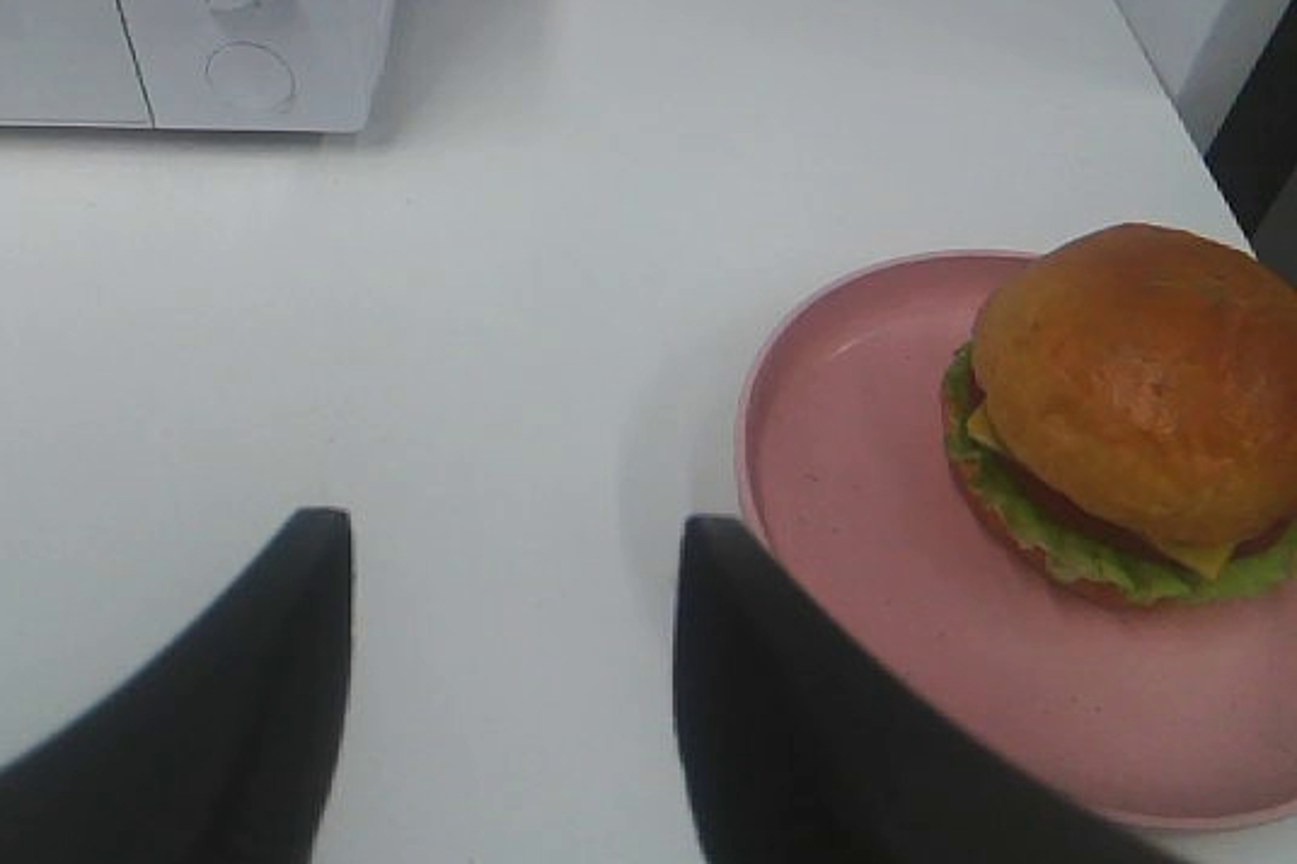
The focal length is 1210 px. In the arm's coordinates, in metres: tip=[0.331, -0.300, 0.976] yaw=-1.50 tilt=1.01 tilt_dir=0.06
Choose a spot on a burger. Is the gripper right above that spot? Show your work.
Burger: at (1148, 381)
Going straight down, the gripper lands: below the image
Offset right in the image ≈ 0.178 m
Offset up in the image ≈ 0.131 m
Image right, in the arm's axes = (cos(yaw), sin(yaw)) = (cos(-1.50), sin(-1.50)) = (0.071, -0.997)
Image up, in the arm's axes = (-sin(yaw), cos(yaw)) = (0.997, 0.071)
Move = offset right × image right + offset up × image up = 0.178 × (0.071, -0.997) + 0.131 × (0.997, 0.071) = (0.143, -0.168) m
New position = tip + move = (0.331, -0.300) + (0.143, -0.168) = (0.474, -0.468) m
Length of the move = √(0.143² + (-0.168)²) = 0.221 m
Lined up (within 0.02 m)? 0.221 ≥ 0.02, so no
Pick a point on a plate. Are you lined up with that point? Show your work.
Plate: at (848, 475)
Going straight down, the gripper lands: below the image
Offset right in the image ≈ 0.120 m
Offset up in the image ≈ 0.150 m
Image right, in the arm's axes = (cos(yaw), sin(yaw)) = (cos(-1.50), sin(-1.50)) = (0.071, -0.997)
Image up, in the arm's axes = (-sin(yaw), cos(yaw)) = (0.997, 0.071)
Move = offset right × image right + offset up × image up = 0.120 × (0.071, -0.997) + 0.150 × (0.997, 0.071) = (0.158, -0.109) m
New position = tip + move = (0.331, -0.300) + (0.158, -0.109) = (0.489, -0.409) m
Length of the move = √(0.158² + (-0.109)²) = 0.192 m
Lined up (within 0.02 m)? 0.192 ≥ 0.02, so no
